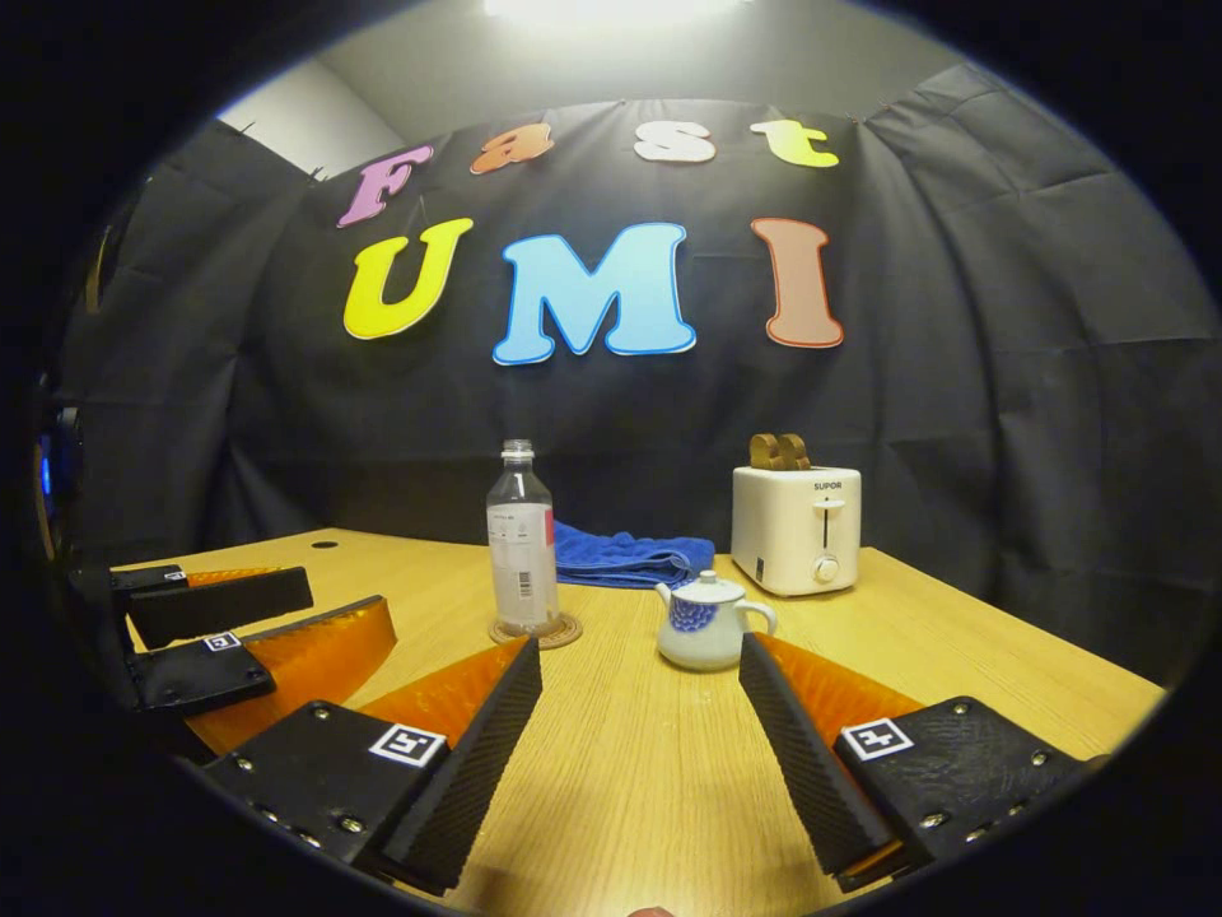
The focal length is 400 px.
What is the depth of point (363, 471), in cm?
69.5
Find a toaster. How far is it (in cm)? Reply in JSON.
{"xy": [793, 536], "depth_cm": 41.5}
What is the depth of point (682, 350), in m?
0.64
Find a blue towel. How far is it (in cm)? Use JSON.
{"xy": [618, 562], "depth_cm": 52.6}
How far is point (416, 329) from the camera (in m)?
0.67
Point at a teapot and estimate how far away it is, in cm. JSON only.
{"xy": [703, 628], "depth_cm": 27.9}
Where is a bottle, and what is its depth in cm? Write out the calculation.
Position in the image: (516, 501)
Edge pixels: (489, 539), (553, 535)
Size in pixels = sqrt((553 - 489)^2 + (539 - 535)^2) = 64 px
Real size: about 5.5 cm
Distance from the camera = focal length * real size / size in pixels = 400 * 5.5 / 64 = 34.4 cm
